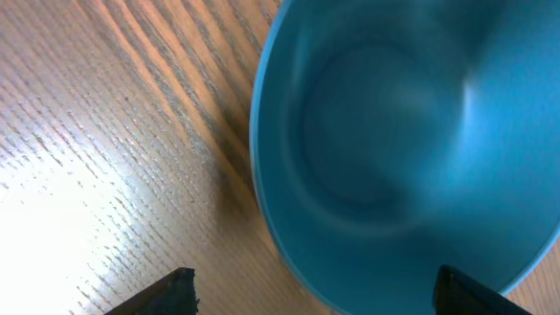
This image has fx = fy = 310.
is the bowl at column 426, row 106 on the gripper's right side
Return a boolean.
true
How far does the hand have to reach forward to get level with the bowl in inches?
5 in
